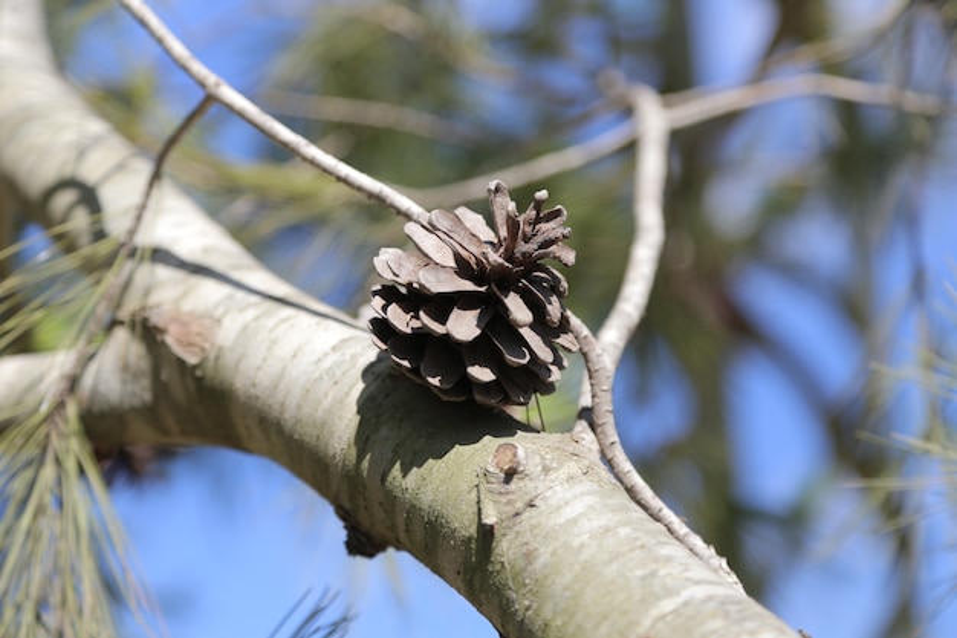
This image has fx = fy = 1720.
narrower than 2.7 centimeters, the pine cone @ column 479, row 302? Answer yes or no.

No

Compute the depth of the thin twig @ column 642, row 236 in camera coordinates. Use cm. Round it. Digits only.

62

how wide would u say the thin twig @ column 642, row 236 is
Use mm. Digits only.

11

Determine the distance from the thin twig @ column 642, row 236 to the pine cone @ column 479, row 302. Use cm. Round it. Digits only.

12

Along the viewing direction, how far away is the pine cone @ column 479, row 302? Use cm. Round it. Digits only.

52

